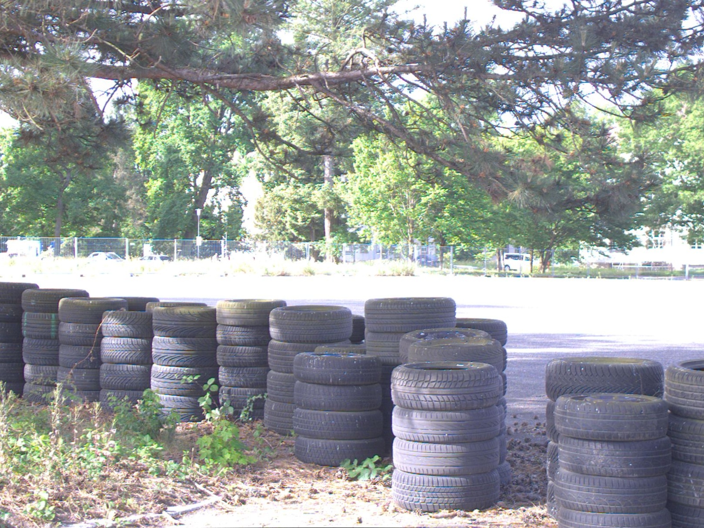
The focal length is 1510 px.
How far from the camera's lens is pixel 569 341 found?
24.2 metres

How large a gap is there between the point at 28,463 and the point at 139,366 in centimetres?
416

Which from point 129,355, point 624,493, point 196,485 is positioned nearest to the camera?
point 624,493

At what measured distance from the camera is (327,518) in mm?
8578

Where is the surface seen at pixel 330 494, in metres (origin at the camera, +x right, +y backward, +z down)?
(-0.13, -9.30, 1.41)

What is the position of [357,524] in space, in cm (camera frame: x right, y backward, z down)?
(3, -842, 145)

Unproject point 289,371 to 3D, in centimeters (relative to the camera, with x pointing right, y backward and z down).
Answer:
(-48, -1172, 83)

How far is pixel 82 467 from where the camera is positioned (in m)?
8.67

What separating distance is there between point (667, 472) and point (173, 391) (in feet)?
19.2

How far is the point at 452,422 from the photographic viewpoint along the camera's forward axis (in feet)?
27.8

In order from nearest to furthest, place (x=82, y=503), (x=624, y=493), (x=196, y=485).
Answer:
(x=624, y=493)
(x=82, y=503)
(x=196, y=485)

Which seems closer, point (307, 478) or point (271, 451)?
point (307, 478)

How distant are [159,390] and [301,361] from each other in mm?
1706

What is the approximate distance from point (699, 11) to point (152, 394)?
5065 millimetres

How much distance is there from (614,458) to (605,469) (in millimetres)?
73

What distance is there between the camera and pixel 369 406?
1008 cm

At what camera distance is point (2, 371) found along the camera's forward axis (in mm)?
14152

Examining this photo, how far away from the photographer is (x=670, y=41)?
37.9 ft

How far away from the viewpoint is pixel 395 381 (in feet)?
34.4

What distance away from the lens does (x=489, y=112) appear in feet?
34.8

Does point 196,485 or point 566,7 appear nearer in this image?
point 196,485

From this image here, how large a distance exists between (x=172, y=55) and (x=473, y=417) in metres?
3.41
